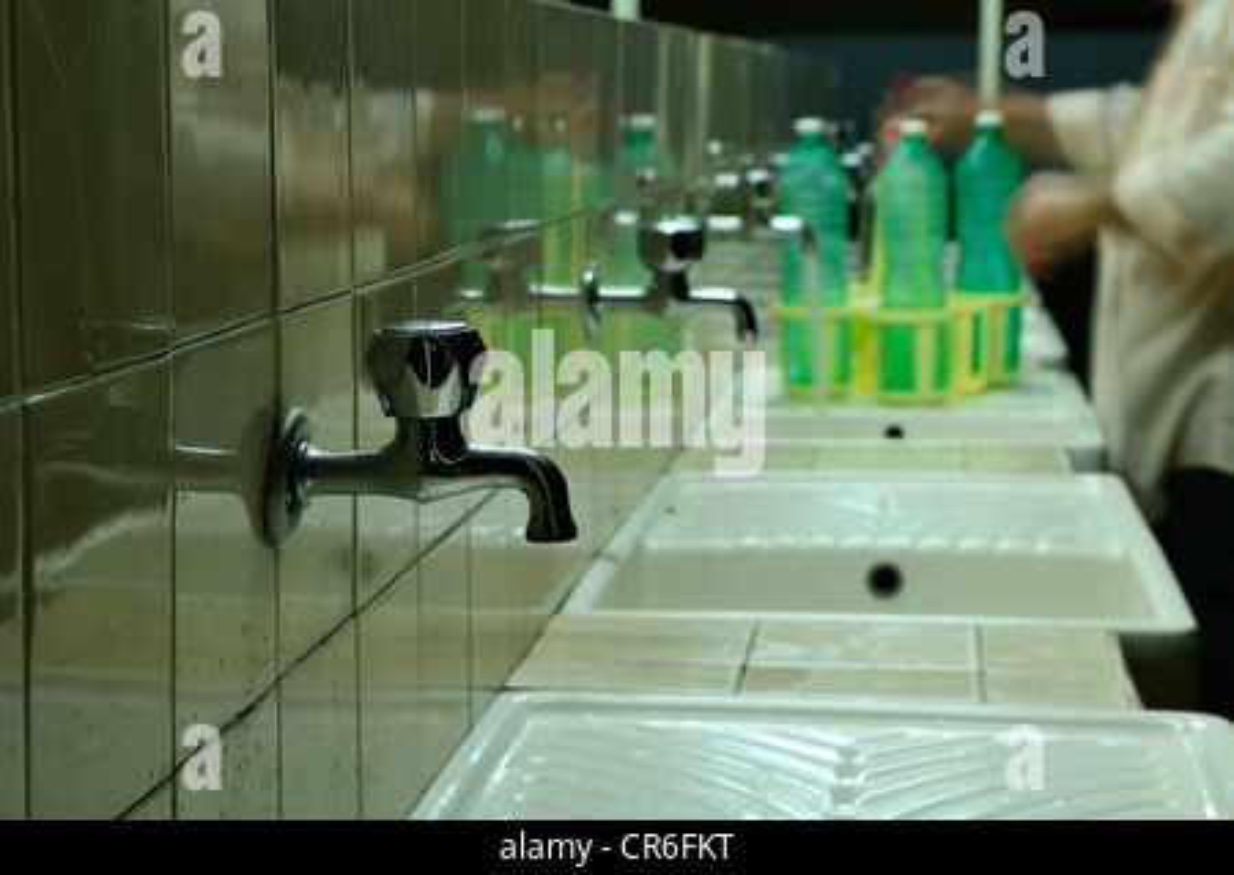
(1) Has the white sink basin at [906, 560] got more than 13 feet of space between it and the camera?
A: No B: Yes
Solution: A
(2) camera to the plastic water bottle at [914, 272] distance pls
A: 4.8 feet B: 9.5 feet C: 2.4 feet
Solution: B
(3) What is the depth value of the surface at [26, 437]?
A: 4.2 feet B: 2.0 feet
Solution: A
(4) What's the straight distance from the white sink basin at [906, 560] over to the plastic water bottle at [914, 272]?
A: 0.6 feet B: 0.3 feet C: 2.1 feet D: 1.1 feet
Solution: C
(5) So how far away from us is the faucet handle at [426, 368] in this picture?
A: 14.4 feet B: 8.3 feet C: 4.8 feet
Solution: C
